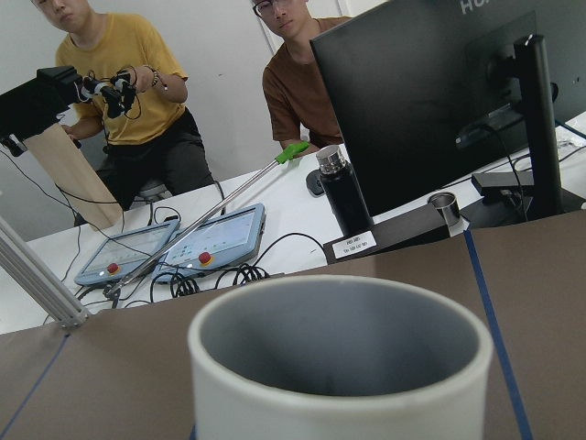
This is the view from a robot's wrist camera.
For my depth test, please say which of pixel (282,136) and pixel (357,229) is the farther object.
=> pixel (282,136)
Could you work out the distance between pixel (120,312) and pixel (282,136)? Use centimetres.
=> 96.0 cm
Based on this photo, what's the distance between pixel (357,229) and pixel (117,246)? Use centimetres.
=> 83.0 cm
how far is pixel (115,52) from pixel (428,326) in real life
Use centimetres.
=> 189.4 cm
depth of pixel (536,111)
Use centimetres.
=> 61.3 cm
Tell me the distance from the viewpoint to pixel (117,246). Use centimetres.
=> 133.1 cm
Determine the additional camera distance of pixel (115,52) over pixel (120,312). Use centimetres.
=> 83.7 cm
Let me know the depth of pixel (428,326). Use centimetres.
=> 13.5 cm
